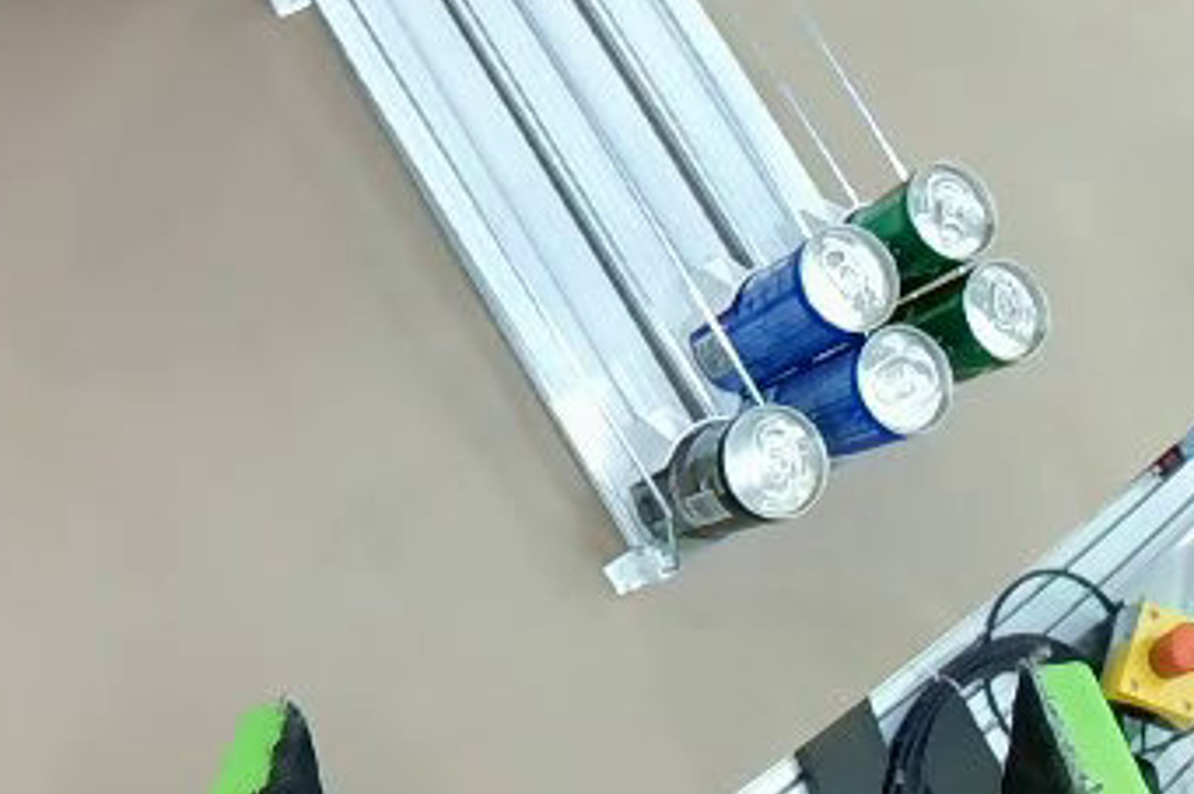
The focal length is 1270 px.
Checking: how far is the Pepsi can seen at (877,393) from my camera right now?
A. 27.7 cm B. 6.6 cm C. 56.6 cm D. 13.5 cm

C.

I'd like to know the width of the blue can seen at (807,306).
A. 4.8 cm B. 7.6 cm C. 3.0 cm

A.

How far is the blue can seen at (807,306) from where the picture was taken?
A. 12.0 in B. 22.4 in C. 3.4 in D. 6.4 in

B.

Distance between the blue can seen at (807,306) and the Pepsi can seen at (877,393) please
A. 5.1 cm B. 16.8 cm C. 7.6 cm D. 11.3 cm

A.

